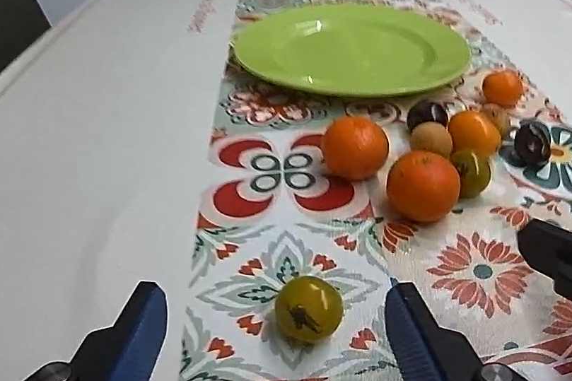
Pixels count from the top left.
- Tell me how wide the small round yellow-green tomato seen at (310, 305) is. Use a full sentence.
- Edge to edge, the small round yellow-green tomato seen at (310, 305) spans 2.8 centimeters.
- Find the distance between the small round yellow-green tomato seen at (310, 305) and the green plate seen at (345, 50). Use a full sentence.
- The 3D distance between the small round yellow-green tomato seen at (310, 305) and the green plate seen at (345, 50) comes to 29.5 centimeters.
